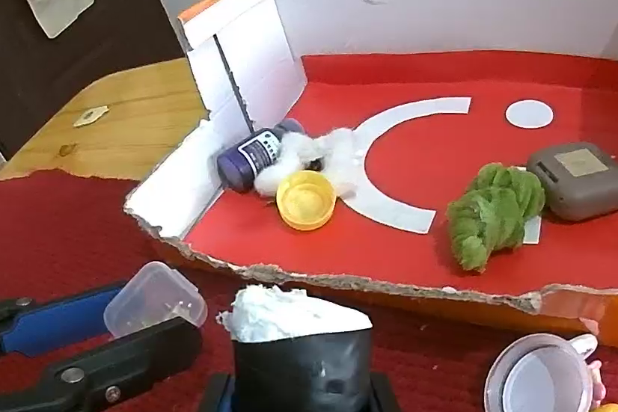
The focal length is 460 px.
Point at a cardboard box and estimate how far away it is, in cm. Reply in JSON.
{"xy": [608, 37], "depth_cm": 21.9}
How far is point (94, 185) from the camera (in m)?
0.372
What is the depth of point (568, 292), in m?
0.120
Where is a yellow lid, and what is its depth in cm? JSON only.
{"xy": [305, 198], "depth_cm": 23.9}
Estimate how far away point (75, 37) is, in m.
1.154
